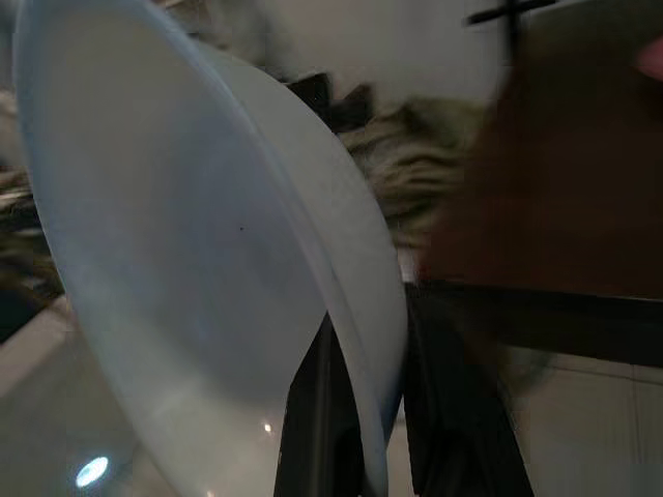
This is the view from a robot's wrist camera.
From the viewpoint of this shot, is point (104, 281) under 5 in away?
no
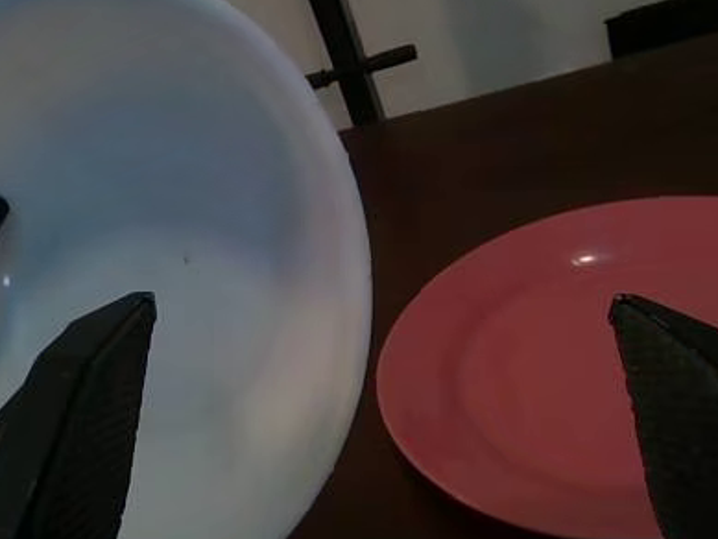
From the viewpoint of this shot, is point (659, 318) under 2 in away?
no
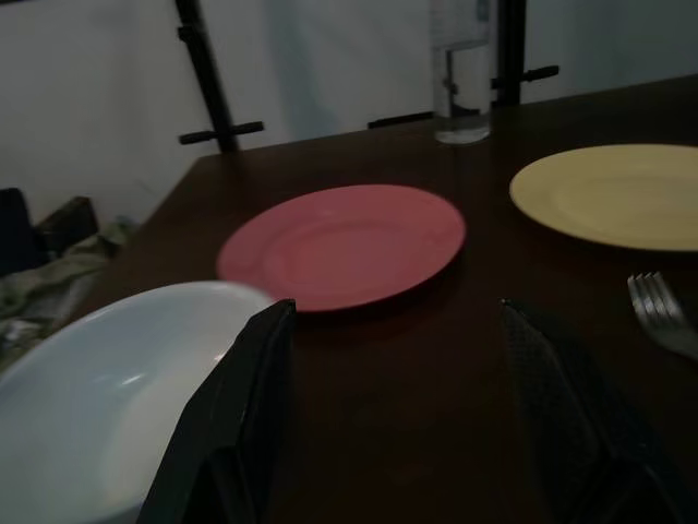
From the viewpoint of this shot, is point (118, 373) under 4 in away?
no
